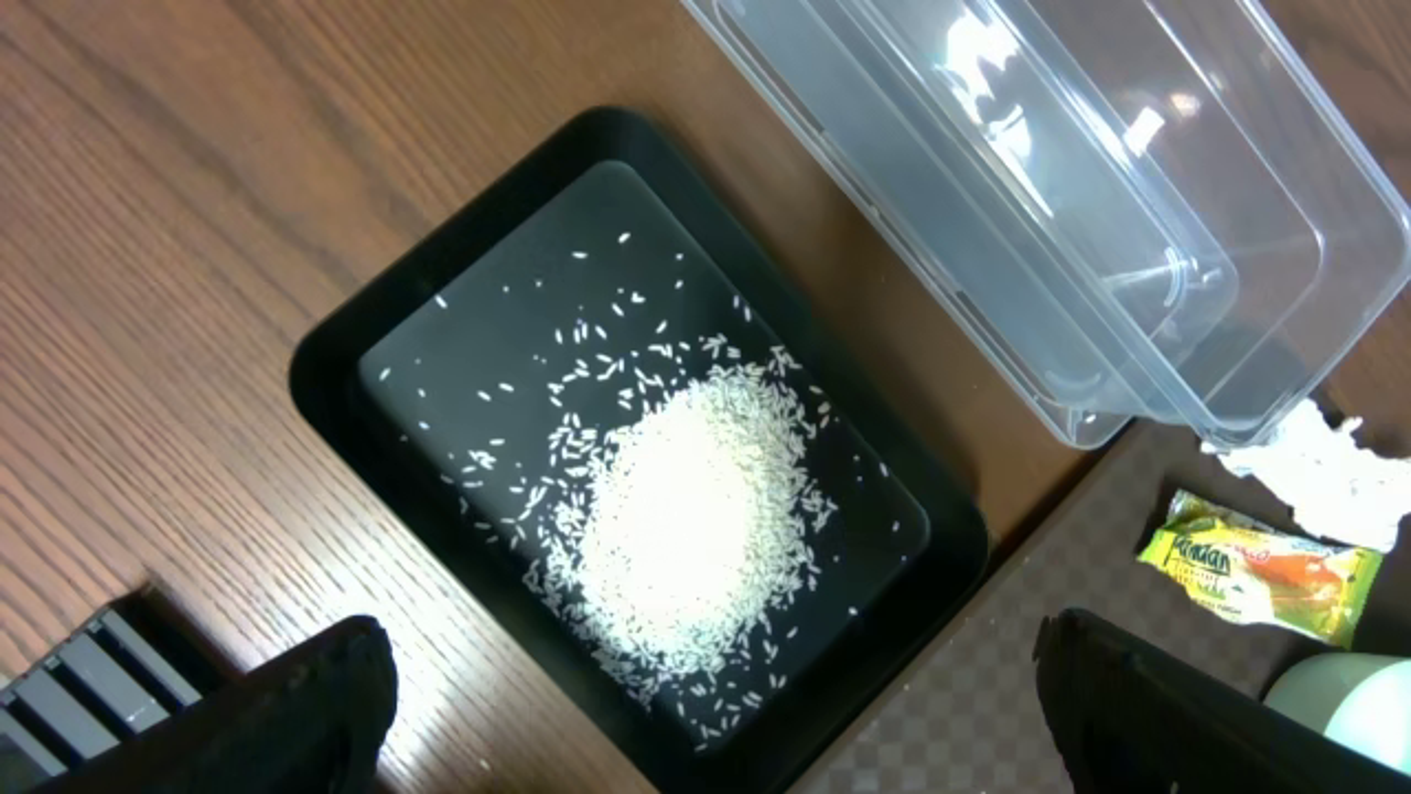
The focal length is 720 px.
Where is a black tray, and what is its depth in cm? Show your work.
Position in the image: (444, 334)
Edge pixels: (440, 230), (876, 691)
Apparent span = √((876 − 440)² + (691 − 230)²) = 635 px
Real span ≈ 29.0 cm
Distance = focal length × real span ÷ apparent span = 720 × 29.0 ÷ 635 = 32.9 cm
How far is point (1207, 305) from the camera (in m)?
0.368
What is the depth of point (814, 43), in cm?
30.3
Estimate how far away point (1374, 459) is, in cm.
37.7
